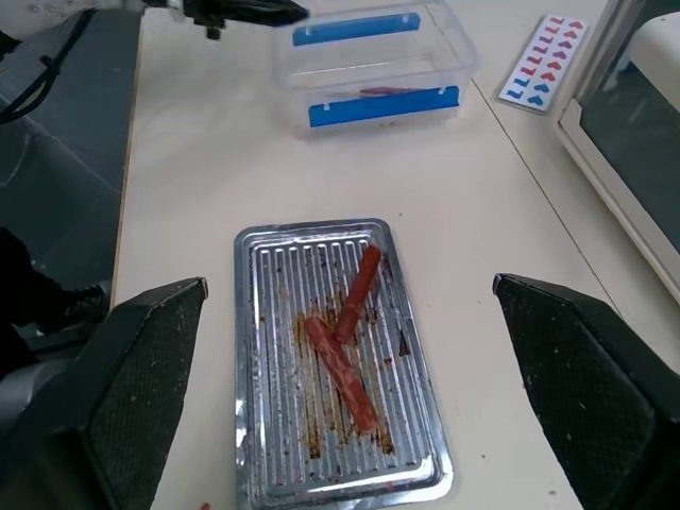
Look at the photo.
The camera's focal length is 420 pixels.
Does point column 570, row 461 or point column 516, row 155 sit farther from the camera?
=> Point column 516, row 155
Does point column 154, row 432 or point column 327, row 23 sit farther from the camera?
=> Point column 327, row 23
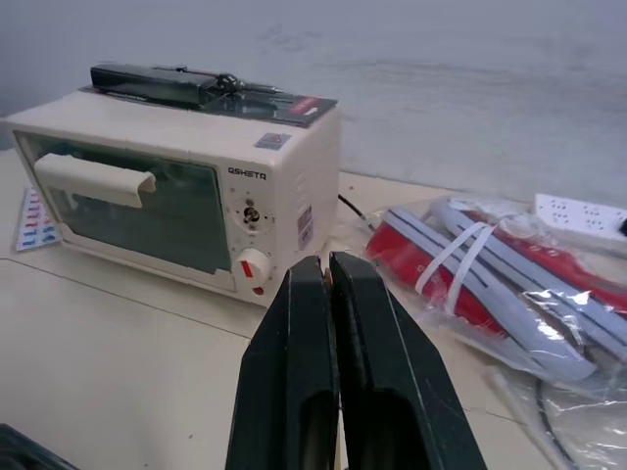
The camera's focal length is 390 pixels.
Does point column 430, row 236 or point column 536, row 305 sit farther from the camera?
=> Point column 430, row 236
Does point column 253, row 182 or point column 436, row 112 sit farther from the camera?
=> Point column 436, row 112
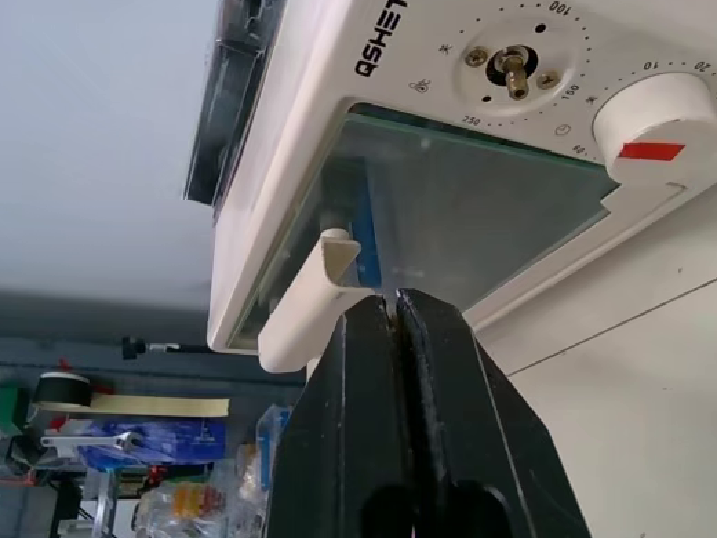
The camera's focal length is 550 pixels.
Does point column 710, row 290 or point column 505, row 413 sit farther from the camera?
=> Point column 710, row 290
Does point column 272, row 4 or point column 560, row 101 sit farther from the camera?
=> Point column 272, row 4
